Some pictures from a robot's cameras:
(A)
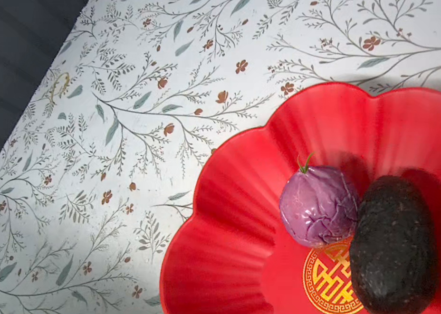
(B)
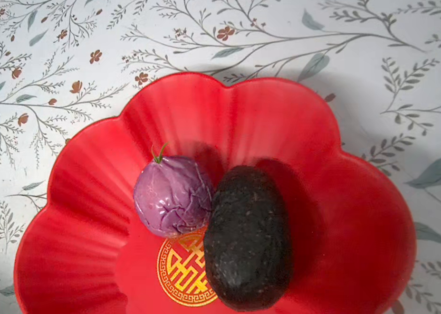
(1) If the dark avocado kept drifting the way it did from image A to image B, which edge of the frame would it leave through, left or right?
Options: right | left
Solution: left
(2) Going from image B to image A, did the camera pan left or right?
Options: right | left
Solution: left
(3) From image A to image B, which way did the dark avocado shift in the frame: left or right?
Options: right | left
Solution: left
